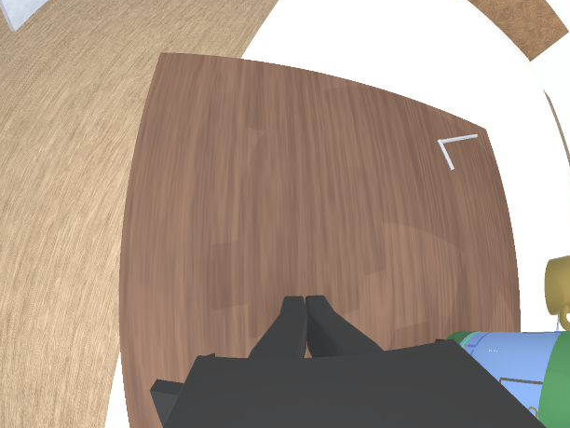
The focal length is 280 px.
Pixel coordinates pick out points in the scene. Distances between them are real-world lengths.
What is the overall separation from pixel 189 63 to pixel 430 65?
0.786 feet

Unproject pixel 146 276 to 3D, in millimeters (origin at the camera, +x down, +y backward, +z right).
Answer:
(29, -116, -64)

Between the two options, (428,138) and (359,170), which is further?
(428,138)

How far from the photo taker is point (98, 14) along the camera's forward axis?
3.497 feet

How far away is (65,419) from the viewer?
1.967ft

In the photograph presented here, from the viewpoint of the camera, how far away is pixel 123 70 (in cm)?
102.9

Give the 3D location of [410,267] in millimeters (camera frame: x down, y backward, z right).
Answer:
(33, -158, 78)

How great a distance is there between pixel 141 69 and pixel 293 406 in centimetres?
141.2

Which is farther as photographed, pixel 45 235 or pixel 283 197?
pixel 45 235

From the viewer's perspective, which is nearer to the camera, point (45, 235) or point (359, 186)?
point (359, 186)

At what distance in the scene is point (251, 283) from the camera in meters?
0.130

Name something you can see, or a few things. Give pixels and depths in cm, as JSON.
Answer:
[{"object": "bottle", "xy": [535, 370], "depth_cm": 7.8}, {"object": "hex key", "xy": [443, 149], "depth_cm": 19.5}]

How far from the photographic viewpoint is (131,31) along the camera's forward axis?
1096 millimetres

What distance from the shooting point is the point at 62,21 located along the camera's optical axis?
3.241 feet

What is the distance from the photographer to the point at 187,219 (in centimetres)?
12.9

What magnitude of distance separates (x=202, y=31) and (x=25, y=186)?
1.150 m

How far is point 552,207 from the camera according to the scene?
26.4 centimetres

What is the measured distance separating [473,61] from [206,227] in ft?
1.352
